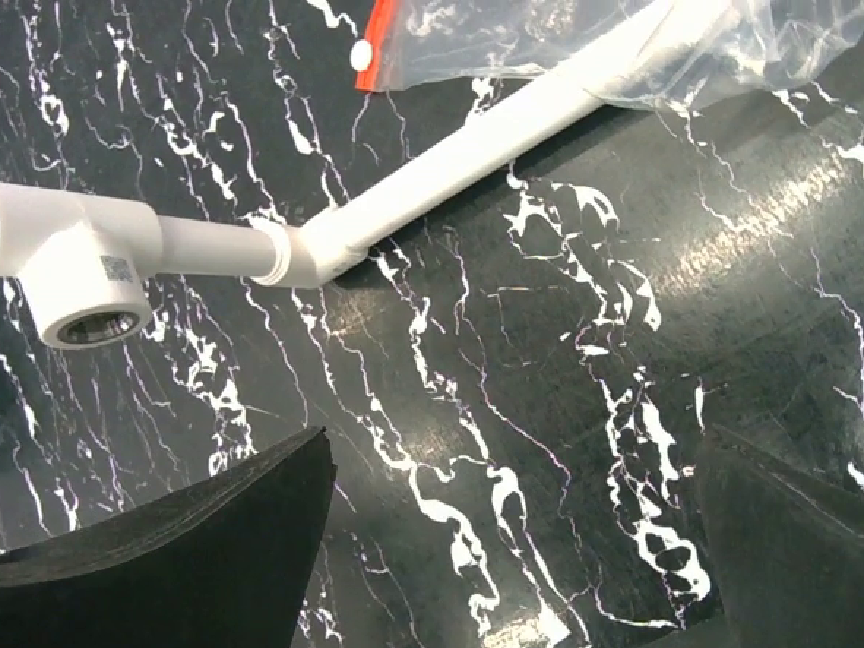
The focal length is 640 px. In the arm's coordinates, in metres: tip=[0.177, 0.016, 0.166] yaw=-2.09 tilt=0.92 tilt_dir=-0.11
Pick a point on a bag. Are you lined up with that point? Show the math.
Bag: pixel (671, 54)
Where the gripper would land if it went straight down: (674, 381)
Error right in the picture ≈ 0.002 m
Error up in the picture ≈ 0.140 m
Picture right, in the arm's axes = (cos(yaw), sin(yaw)) = (cos(-2.09), sin(-2.09)) = (-0.496, -0.868)
Picture up, in the arm's axes = (-sin(yaw), cos(yaw)) = (0.868, -0.496)
Move = error right × picture right + error up × picture up = 0.002 × (-0.496, -0.868) + 0.140 × (0.868, -0.496) = (0.121, -0.071) m
New position = tip + move = (0.177, 0.016) + (0.121, -0.071) = (0.298, -0.055) m
Distance to move = √(0.121² + (-0.071)²) = 0.140 m
Lined up (within 0.02 m)? 0.140 ≥ 0.02, so no
